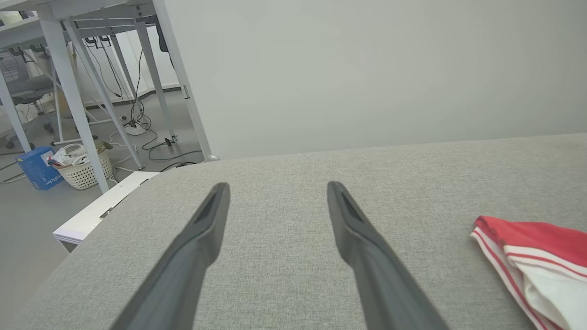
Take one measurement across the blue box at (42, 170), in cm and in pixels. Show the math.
Physical span ~ 22.2 cm
Opposite edges: (32, 150), (50, 187)
Span in pixels = sqrt((50 - 32)**2 + (187 - 150)**2) = 41 px
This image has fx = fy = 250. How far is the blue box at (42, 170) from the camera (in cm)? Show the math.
Depth = focal length * physical span / span in pixels = 250 * 22.2 / 41 = 135.4 cm
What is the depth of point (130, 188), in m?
0.842
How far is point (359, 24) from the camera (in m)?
0.504
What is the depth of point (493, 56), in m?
0.488
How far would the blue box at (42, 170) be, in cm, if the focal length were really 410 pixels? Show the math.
Depth = focal length * physical span / span in pixels = 410 * 22.2 / 41 = 222.0 cm
